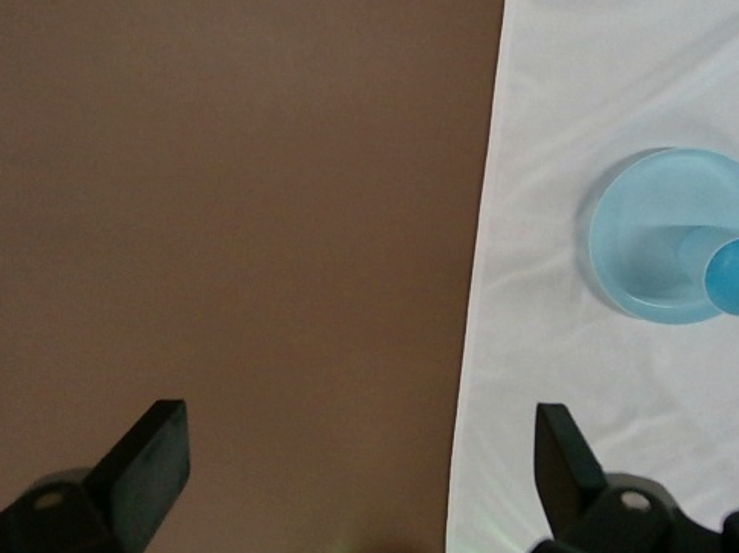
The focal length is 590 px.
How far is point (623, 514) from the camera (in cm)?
10.1
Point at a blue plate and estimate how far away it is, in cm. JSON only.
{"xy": [672, 191], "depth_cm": 59.8}
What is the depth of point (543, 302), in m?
0.635
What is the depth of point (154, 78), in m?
0.622
